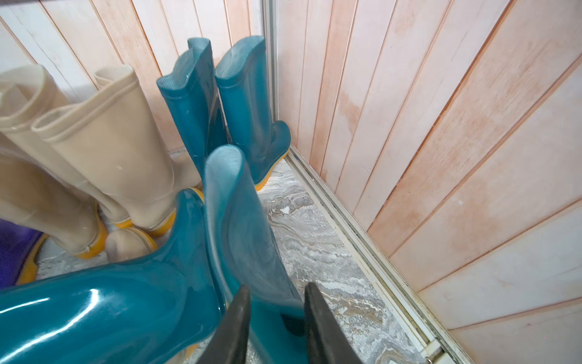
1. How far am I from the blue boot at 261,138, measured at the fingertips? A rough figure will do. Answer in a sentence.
The straight-line distance between the gripper tips and the blue boot at 261,138 is 346 mm.
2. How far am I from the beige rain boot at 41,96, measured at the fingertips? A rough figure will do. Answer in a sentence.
The straight-line distance between the gripper tips and the beige rain boot at 41,96 is 380 mm.
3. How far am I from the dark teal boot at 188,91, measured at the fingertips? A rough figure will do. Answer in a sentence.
The straight-line distance between the gripper tips and the dark teal boot at 188,91 is 277 mm.
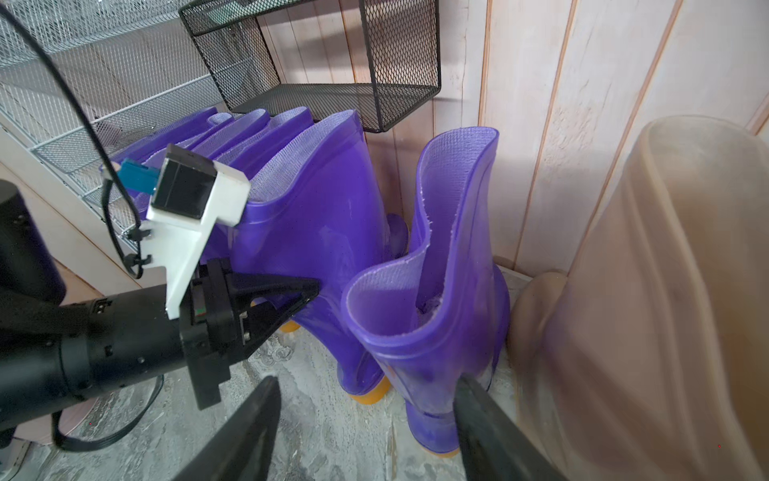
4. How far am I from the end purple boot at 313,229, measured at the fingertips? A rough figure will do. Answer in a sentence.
The straight-line distance between the gripper tips and the end purple boot at 313,229 is 129 mm.
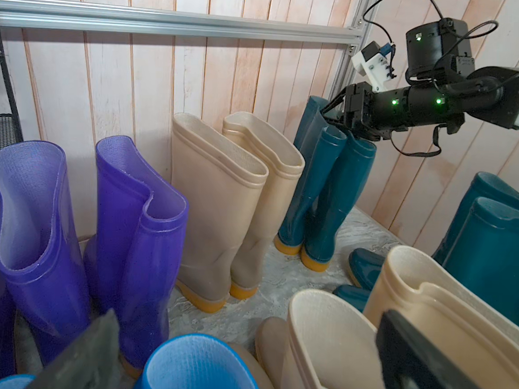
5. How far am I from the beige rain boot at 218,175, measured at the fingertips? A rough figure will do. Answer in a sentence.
The straight-line distance between the gripper tips and the beige rain boot at 218,175 is 278 mm.
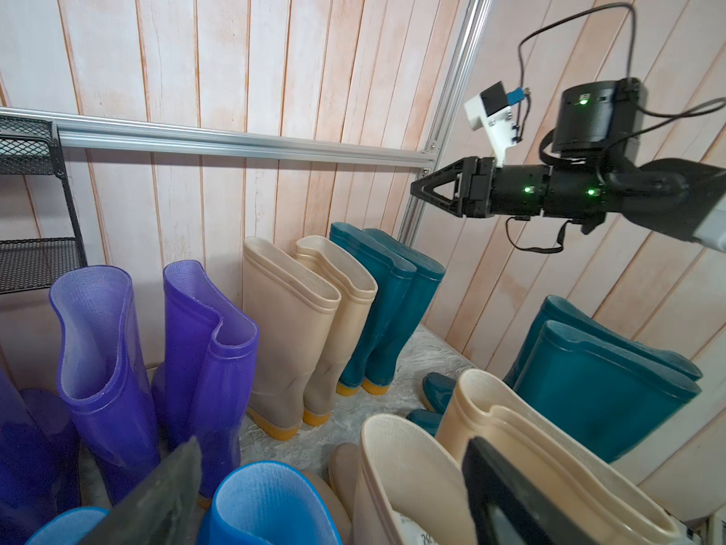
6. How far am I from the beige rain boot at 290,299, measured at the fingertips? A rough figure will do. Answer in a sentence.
The straight-line distance between the gripper tips and the beige rain boot at 290,299 is 280 mm.
